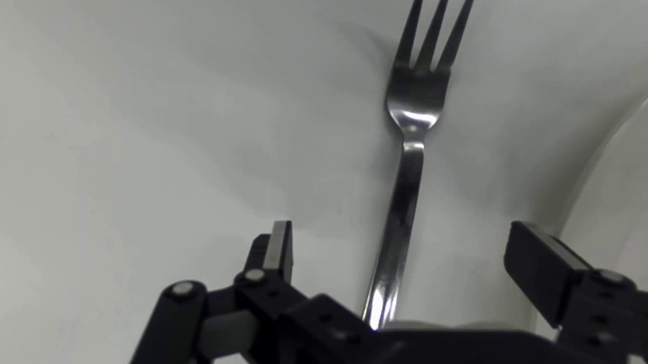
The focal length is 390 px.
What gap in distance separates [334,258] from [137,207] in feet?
0.288

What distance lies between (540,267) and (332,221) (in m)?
0.081

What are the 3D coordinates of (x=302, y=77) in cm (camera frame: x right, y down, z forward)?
(-0.9, -4.4, 16.5)

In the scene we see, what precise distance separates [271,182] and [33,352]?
0.131 metres

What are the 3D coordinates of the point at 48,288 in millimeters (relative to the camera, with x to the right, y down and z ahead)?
(-120, 46, 169)

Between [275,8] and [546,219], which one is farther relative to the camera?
[546,219]

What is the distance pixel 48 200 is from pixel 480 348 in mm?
172

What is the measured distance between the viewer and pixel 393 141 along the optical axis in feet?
0.562

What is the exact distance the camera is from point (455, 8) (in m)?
0.166

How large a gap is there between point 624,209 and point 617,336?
120mm

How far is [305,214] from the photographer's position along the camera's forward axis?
0.566 feet

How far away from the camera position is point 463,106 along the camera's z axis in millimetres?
172

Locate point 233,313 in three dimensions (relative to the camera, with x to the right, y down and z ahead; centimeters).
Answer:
(-2.4, 3.6, 10.6)

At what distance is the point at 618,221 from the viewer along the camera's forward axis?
0.179 meters

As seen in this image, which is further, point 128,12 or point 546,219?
point 546,219

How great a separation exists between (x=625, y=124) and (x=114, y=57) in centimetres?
22.0

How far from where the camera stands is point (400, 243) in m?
0.174

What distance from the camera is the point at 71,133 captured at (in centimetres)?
16.1

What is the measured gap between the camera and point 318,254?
0.176m

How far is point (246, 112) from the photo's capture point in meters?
0.165
